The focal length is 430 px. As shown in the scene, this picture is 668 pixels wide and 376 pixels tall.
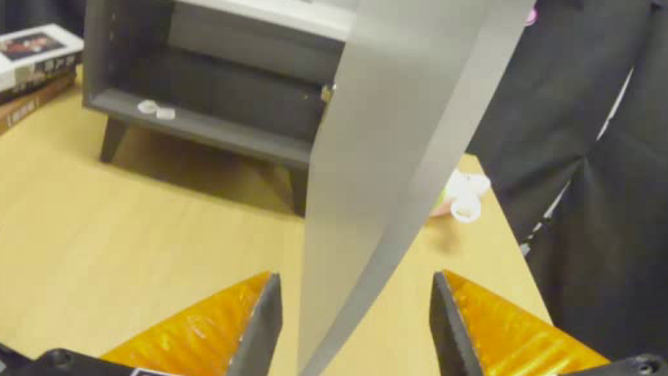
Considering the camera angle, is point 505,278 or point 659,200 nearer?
point 505,278

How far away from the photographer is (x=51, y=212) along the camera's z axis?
17.83 inches

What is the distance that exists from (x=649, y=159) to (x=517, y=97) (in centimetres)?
44.7

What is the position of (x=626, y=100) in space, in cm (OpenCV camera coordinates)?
(85.9, -25.6, 97.1)

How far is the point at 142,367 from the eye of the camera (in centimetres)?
9.0

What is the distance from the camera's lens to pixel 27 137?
0.533m

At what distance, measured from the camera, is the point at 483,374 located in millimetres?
90

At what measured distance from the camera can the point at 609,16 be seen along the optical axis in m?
0.877

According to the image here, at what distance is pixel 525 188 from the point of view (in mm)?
1292

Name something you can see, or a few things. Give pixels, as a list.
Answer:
- door [434, 32]

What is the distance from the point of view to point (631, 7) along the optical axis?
84.4 centimetres

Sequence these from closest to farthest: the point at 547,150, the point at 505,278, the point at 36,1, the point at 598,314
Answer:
the point at 505,278
the point at 36,1
the point at 598,314
the point at 547,150

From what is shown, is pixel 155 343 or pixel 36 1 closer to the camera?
pixel 155 343

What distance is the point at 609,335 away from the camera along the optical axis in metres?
0.956

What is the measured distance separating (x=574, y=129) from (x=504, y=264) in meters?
0.758

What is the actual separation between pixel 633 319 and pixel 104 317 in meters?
1.215

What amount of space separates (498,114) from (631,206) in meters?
0.511

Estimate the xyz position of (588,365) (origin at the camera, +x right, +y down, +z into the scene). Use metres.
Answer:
(0.064, 0.057, 0.085)
